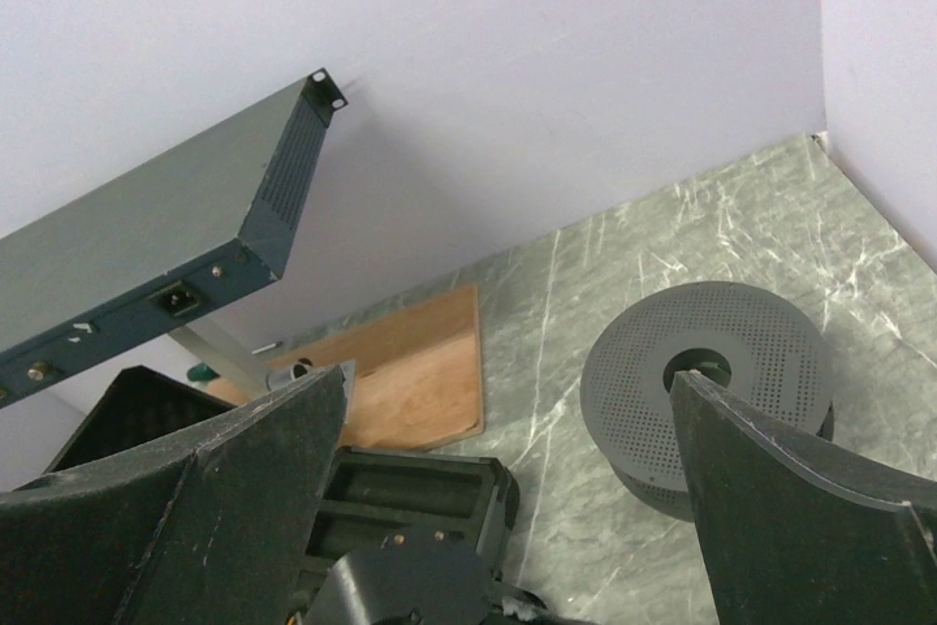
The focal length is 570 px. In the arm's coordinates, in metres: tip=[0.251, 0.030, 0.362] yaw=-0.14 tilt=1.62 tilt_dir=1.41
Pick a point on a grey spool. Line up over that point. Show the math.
Grey spool: at (746, 353)
Where the gripper would land: below the image
Gap right in the image: about 0.072 m
Gap up in the image: about 0.198 m
Image right, in the arm's axes = (cos(yaw), sin(yaw)) = (cos(-0.14), sin(-0.14)) = (0.990, -0.140)
Image up, in the arm's axes = (-sin(yaw), cos(yaw)) = (0.140, 0.990)
Move = gap right * image right + gap up * image up = 0.072 * (0.990, -0.140) + 0.198 * (0.140, 0.990) = (0.099, 0.186) m
Goal = tip + move = (0.251, 0.030) + (0.099, 0.186) = (0.350, 0.216) m
Length of the move = sqrt(0.099^2 + 0.186^2) = 0.211 m
Lined up already (within 0.02 m)? 0.211 >= 0.02, so no
